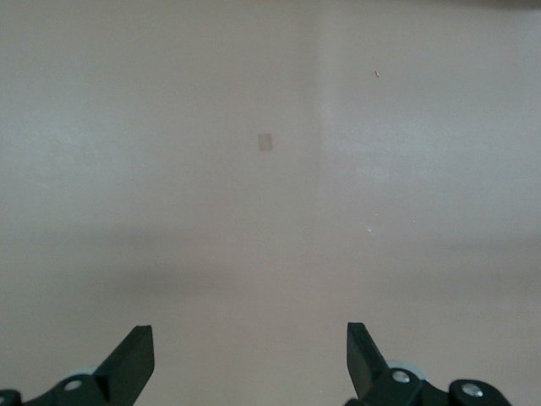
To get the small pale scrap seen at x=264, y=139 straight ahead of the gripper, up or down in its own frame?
up
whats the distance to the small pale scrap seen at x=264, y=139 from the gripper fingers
~44.6 centimetres
